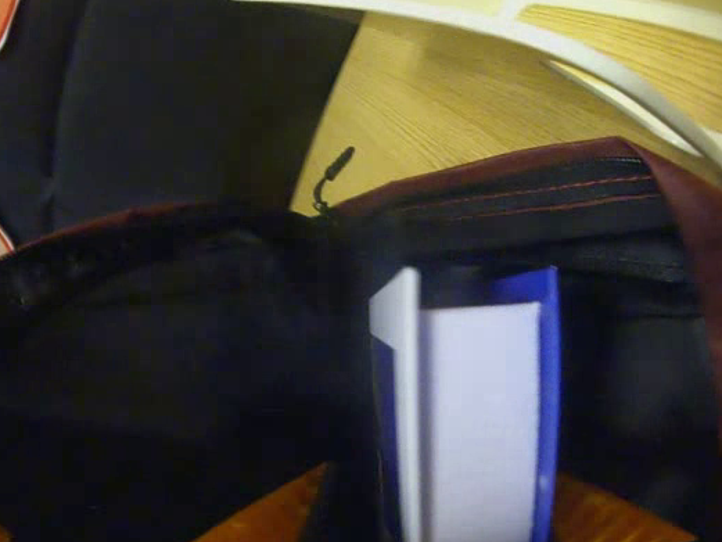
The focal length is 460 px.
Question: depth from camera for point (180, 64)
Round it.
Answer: 39 centimeters

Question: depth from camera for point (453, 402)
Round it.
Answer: 7 centimeters

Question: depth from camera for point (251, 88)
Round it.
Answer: 45 centimeters

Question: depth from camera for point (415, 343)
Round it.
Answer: 7 centimeters

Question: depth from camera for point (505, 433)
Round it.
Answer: 7 centimeters

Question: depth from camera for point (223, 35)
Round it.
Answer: 39 centimeters

